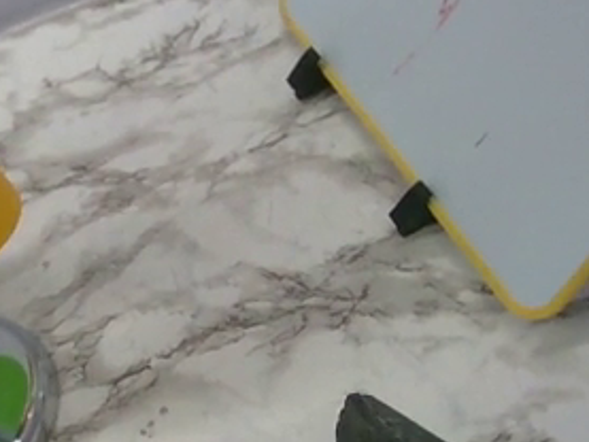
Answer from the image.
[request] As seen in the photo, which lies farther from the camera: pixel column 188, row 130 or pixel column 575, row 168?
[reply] Pixel column 188, row 130.
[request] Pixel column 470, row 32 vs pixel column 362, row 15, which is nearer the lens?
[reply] Pixel column 470, row 32.
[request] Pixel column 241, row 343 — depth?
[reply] ~54.7 cm.
